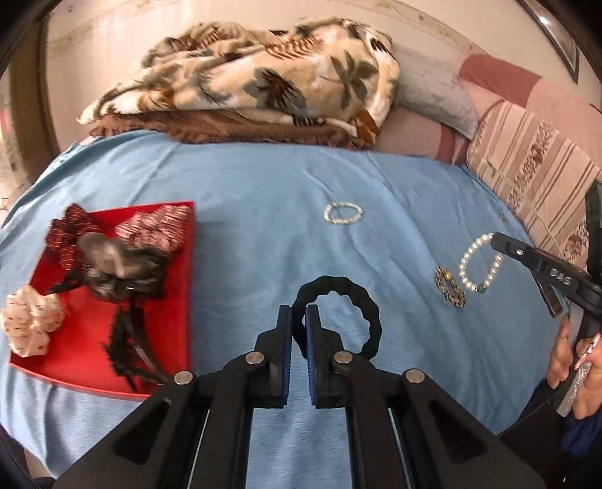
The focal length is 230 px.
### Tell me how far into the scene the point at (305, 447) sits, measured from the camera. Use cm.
13.7

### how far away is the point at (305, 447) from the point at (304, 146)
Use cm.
56.4

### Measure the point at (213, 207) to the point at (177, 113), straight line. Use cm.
35.2

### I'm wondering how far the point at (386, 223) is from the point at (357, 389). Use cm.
32.9

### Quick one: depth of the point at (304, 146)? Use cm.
51.9

